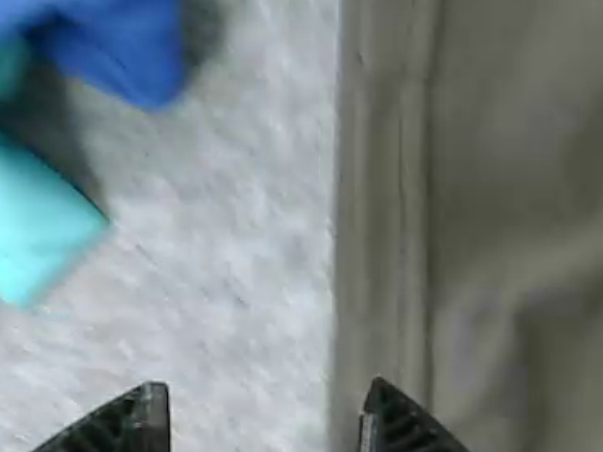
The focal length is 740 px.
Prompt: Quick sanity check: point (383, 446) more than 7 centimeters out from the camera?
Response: yes

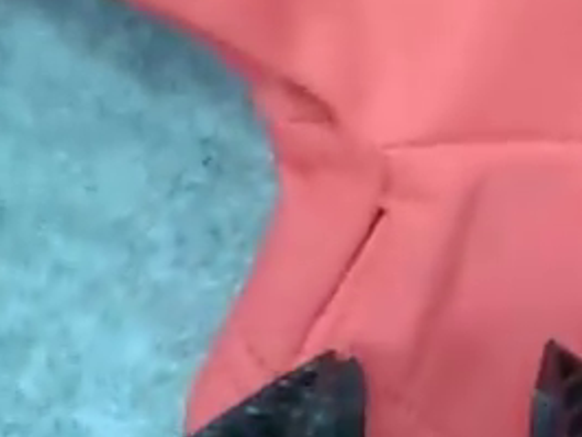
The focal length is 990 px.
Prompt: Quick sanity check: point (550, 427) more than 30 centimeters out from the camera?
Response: no

